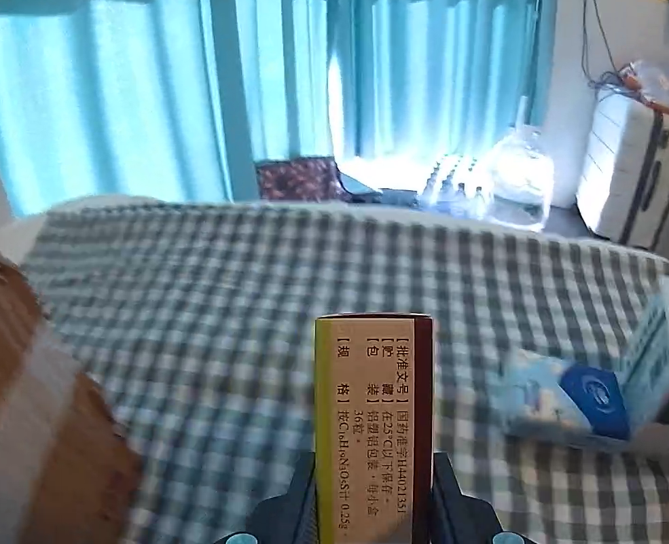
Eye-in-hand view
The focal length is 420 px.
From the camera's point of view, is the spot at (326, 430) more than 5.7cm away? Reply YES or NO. YES
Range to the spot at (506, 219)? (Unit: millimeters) approximately 1317mm
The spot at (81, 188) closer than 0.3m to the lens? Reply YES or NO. NO
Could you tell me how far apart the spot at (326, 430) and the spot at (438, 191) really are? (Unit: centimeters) approximately 139.2cm
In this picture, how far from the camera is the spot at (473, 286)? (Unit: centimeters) approximately 27.4cm
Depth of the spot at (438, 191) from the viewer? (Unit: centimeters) approximately 140.0cm
